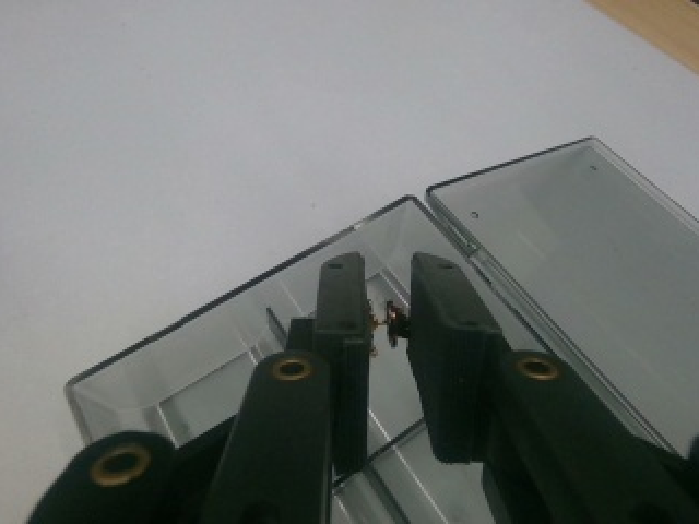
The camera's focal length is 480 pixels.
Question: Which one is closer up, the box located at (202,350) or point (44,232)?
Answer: The box located at (202,350) is nearer.

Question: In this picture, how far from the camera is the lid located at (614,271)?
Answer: That's 21 centimeters.

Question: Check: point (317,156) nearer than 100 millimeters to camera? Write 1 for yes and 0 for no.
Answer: 0

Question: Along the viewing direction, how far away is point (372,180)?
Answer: Looks like 23 centimeters.

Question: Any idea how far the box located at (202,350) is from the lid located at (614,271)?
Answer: It's about 17 centimeters.

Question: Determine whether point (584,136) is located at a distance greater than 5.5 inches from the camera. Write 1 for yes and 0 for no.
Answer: 1

